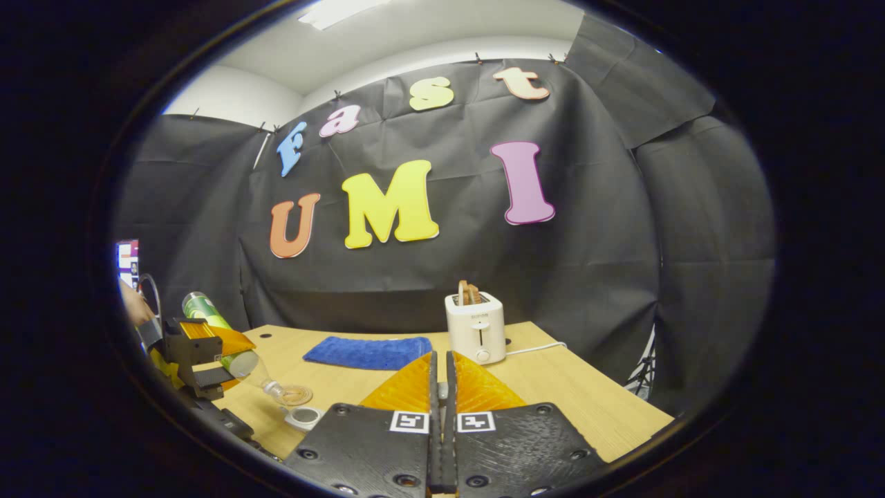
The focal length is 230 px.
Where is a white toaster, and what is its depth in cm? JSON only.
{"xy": [474, 320], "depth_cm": 44.0}
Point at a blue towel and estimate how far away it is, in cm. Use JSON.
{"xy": [373, 355], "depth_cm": 55.9}
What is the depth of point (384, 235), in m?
0.732
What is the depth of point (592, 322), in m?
0.565
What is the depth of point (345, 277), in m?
0.764
